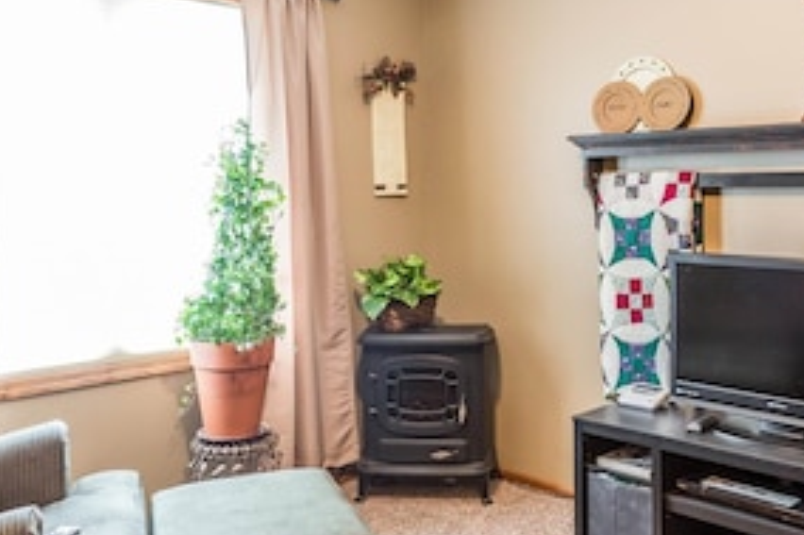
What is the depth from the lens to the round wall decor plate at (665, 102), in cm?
342.8
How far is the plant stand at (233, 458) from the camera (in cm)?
321.3
